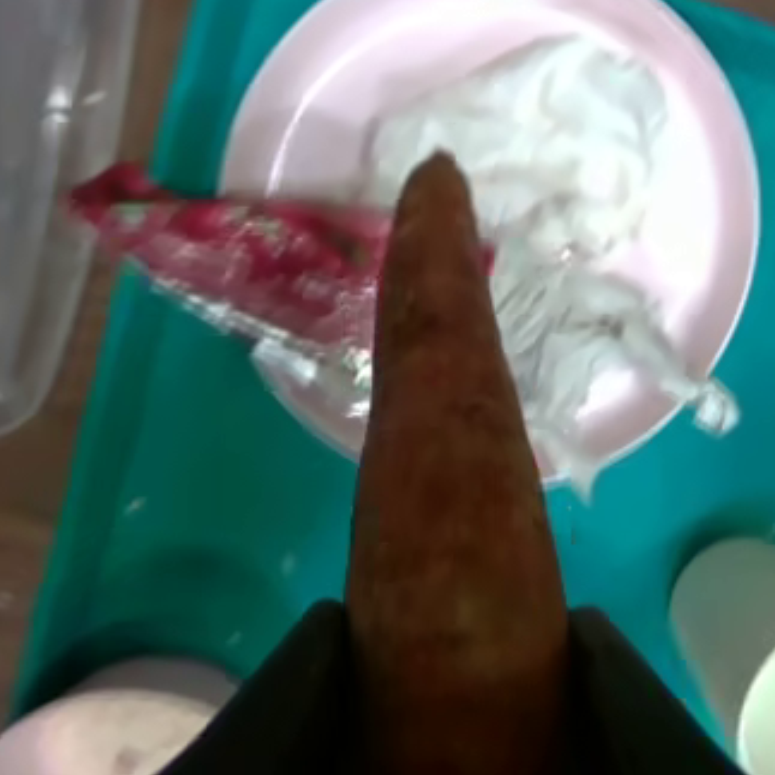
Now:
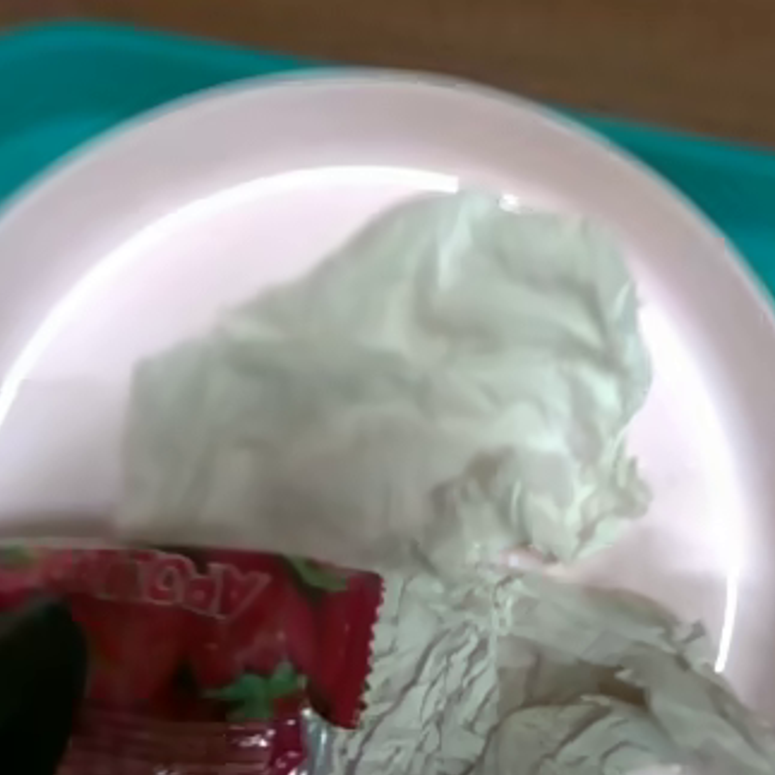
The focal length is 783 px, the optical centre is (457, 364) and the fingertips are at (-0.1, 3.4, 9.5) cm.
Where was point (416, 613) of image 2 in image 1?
[511, 272]
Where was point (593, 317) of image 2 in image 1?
[638, 125]
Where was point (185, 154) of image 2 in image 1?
out of view
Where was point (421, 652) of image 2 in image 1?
[510, 291]
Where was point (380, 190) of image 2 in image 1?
[530, 25]
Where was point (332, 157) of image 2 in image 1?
[507, 0]
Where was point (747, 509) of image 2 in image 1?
[702, 246]
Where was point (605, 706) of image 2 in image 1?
[599, 333]
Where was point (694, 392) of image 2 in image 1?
[692, 175]
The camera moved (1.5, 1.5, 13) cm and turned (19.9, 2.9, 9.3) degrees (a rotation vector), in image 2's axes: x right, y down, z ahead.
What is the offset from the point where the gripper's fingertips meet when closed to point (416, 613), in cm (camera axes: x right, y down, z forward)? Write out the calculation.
Match in image 1: (511, 272)
Lens distortion: small
Without the rotation = (511, 272) rotated by (-19.9, -2.9, -9.3) degrees = (478, 542)
Parallax in y = 542 - 613 = -71 px
Pixels from centre = 542 - 364 = 178 px
Depth = (focal length * move down - pixels from centre * move ahead) / parallax = (783 * 1.5 - 178 * 13) / (-71) = (1174.5 - 2314) / (-71) = -1139.5 / (-71) = 16.0 cm
Right of the camera = (x - centre x) * depth / focal length = (416 - 457) * 16.0 / 783 = -0.8 cm
Down from the camera = (y - centre y) * depth / focal length = (613 - 364) * 16.0 / 783 = 5.1 cm
Offset = (right, down, depth) - fingertips = (-0.8, 5.1, 16.0) - (-0.1, 3.4, 9.5) = (-0.7, 1.7, 6.5) cm
Would closing now pinch that exact spot? no
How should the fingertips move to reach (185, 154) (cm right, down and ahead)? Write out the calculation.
Match in image 1: out of view, so can't triangulate
Depth: about 15.4 cm
Right of the camera = (x - centre x) * depth / focal length = (185 - 457) * 15.4 / 783 = -5.3 cm
Down from the camera = (y - centre y) * depth / focal length = (154 - 364) * 15.4 / 783 = -4.1 cm
Offset = (right, down, depth) - fingertips = (-5.3, -4.1, 15.4) - (-0.1, 3.4, 9.5) = (-5.2, -7.5, 5.9) cm
Would closing now pinch that exact spot? no
